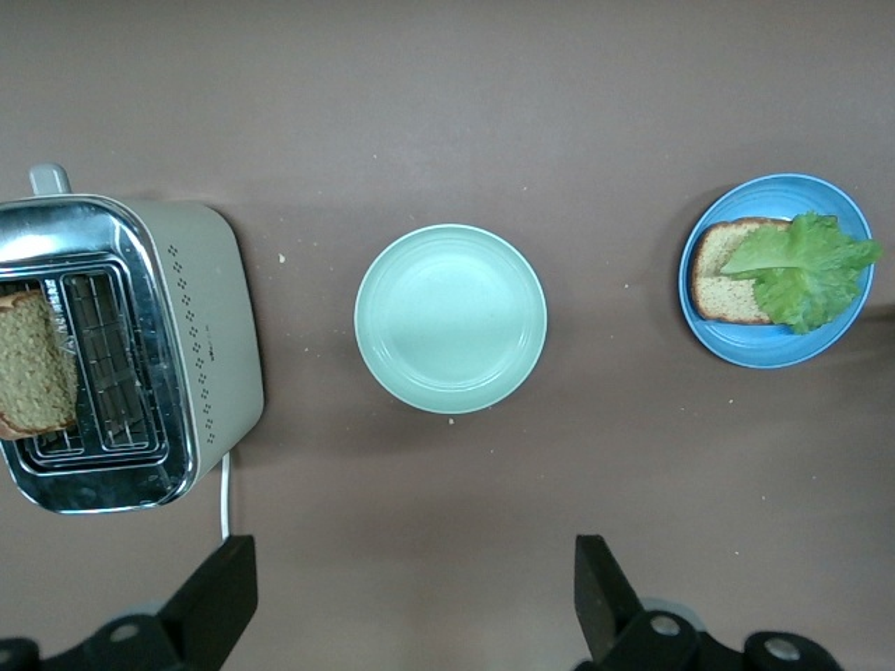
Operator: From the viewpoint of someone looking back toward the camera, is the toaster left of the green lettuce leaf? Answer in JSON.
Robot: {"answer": "no"}
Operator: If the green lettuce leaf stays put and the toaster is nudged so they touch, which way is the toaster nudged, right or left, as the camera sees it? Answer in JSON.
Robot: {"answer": "right"}
